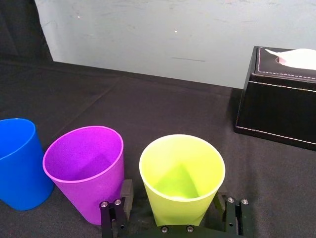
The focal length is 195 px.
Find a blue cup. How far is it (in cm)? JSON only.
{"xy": [17, 159], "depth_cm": 16.3}
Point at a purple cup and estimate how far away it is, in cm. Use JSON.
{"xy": [86, 164], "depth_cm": 20.1}
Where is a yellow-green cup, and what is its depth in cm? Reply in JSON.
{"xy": [182, 171], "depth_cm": 18.8}
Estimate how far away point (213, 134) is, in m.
0.30
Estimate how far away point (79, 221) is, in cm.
19.3
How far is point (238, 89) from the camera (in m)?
0.41
